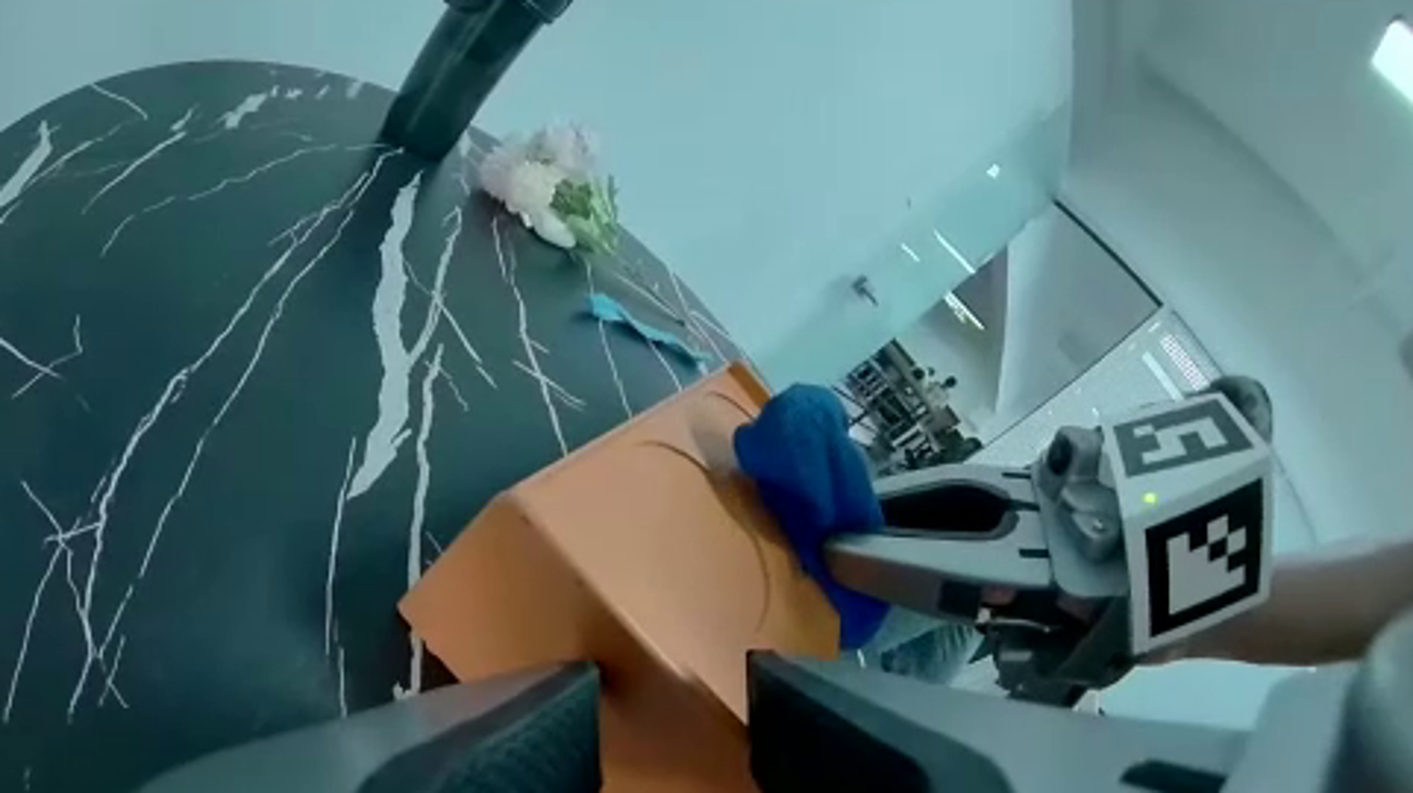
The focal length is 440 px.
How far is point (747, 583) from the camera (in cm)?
15.4
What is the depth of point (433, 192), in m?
0.319
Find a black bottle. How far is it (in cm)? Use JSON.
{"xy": [465, 69], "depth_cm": 29.6}
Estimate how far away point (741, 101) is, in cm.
106.1
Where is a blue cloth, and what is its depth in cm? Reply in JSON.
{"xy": [812, 474], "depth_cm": 18.8}
